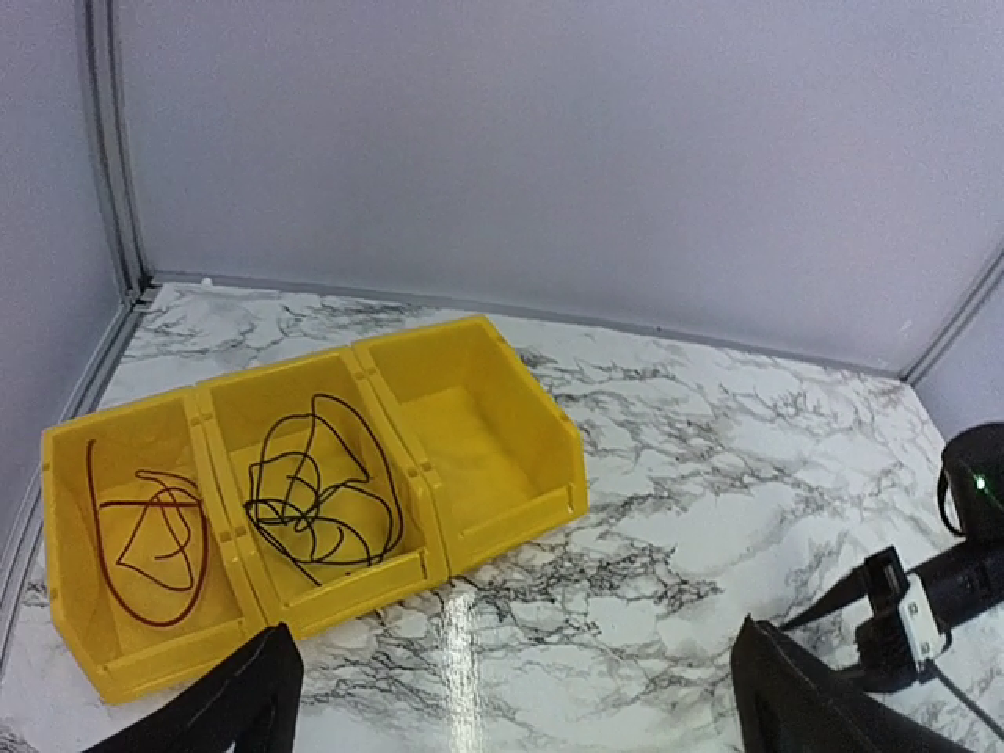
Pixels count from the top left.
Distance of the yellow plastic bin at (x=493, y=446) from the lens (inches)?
Its depth is about 17.7 inches.
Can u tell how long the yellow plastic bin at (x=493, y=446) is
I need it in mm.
Roughly 180 millimeters at its longest.
